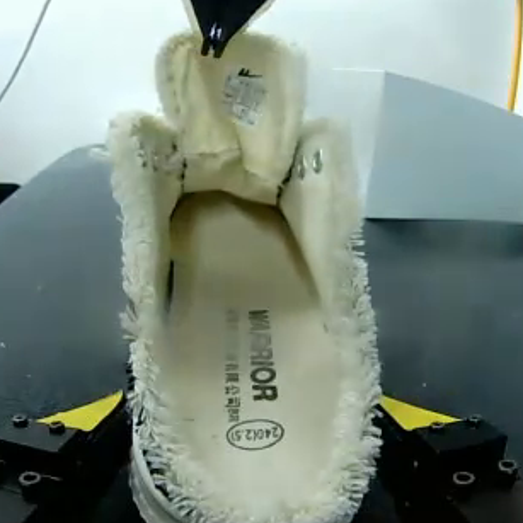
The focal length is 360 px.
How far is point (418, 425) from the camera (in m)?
0.079
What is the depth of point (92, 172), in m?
0.431
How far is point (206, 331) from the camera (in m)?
0.140
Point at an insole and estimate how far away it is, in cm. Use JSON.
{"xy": [251, 368], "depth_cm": 12.6}
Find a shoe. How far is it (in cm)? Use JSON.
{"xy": [251, 314], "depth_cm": 14.7}
